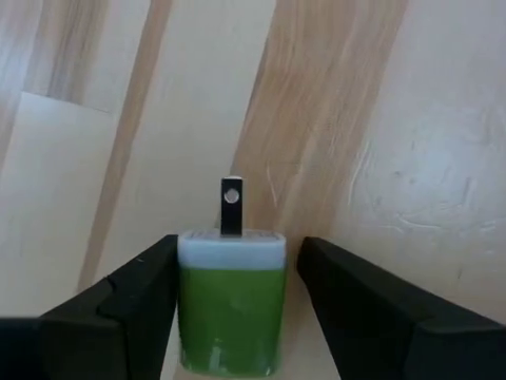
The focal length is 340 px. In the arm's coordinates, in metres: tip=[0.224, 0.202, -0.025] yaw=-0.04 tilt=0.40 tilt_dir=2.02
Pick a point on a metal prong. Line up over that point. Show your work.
Metal prong: pixel (232, 216)
Where the gripper would land: (242, 249)
Gap right in the image: about 0.000 m
Gap up in the image: about 0.012 m
Image right, in the arm's axes = (cos(yaw), sin(yaw)) = (cos(-0.04), sin(-0.04)) = (0.999, -0.040)
Image up, in the arm's axes = (-sin(yaw), cos(yaw)) = (0.040, 0.999)
Move = gap right * image right + gap up * image up = 0.000 * (0.999, -0.040) + 0.012 * (0.040, 0.999) = (0.000, 0.012) m
New position = tip + move = (0.224, 0.202) + (0.000, 0.012) = (0.224, 0.214) m
Distance to move = sqrt(0.000^2 + 0.012^2) = 0.012 m
Lined up already (within 0.02 m)? 0.012 < 0.02, so yes
